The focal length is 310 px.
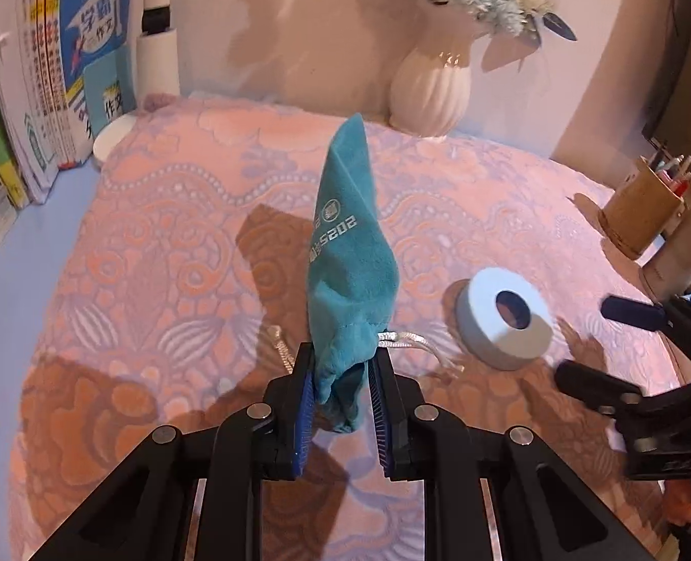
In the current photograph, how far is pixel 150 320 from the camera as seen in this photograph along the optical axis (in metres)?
0.137

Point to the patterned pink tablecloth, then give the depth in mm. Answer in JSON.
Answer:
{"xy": [165, 248], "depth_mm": 163}

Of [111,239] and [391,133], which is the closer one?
[111,239]

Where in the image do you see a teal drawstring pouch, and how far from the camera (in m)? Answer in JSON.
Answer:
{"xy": [351, 248], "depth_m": 0.113}

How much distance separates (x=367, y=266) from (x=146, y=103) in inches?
12.42

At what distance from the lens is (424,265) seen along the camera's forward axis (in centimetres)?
20.4

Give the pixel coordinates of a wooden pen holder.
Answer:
(641,213)

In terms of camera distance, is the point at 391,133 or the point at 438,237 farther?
the point at 391,133

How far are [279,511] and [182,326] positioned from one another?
9.8cm

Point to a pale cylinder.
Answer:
[676,263]

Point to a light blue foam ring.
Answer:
(505, 317)

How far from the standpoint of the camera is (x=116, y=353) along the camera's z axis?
0.396ft

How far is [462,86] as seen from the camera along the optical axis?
277 millimetres

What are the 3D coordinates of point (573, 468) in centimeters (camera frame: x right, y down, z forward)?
(14.0, 11.7, 12.7)

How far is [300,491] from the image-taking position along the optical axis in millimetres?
109

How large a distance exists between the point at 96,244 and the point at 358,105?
34.6 centimetres

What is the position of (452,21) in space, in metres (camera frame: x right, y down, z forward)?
(0.109, -0.258, 0.219)

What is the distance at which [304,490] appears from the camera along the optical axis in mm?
109

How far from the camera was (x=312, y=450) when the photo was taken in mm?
122

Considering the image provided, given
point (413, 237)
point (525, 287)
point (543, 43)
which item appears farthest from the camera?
point (543, 43)

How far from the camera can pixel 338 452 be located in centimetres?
12.3

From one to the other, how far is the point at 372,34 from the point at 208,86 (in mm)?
213
